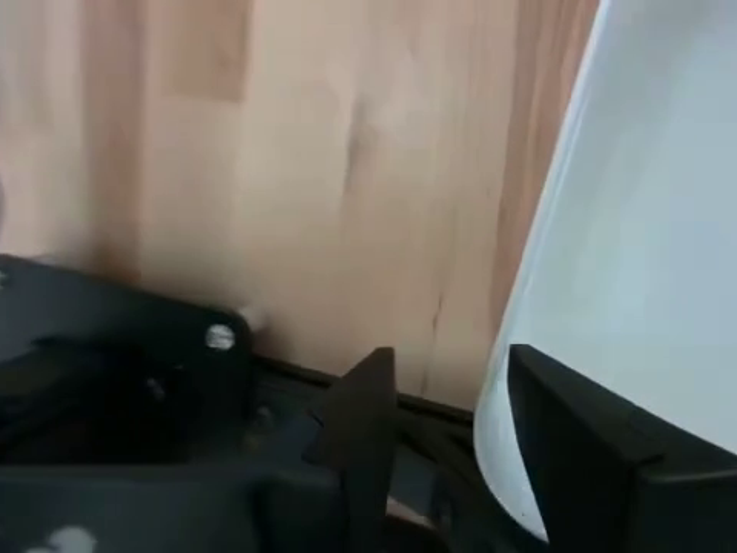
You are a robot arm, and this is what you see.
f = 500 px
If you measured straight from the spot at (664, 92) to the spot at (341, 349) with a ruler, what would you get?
Approximately 164 millimeters
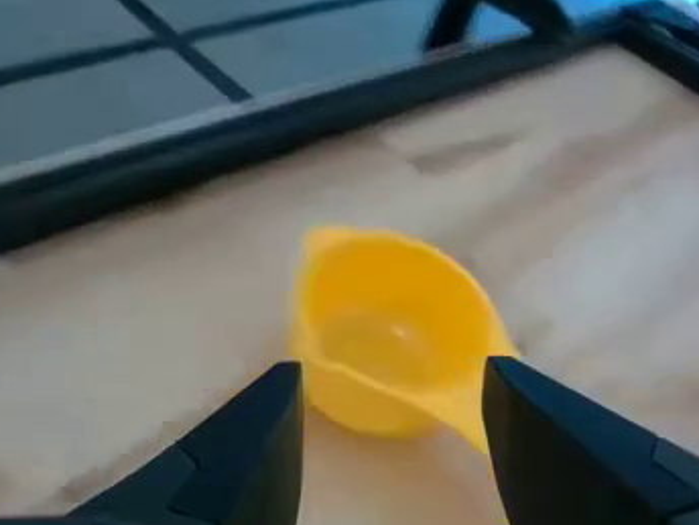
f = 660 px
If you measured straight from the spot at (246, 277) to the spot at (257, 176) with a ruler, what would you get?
Approximately 69 millimeters
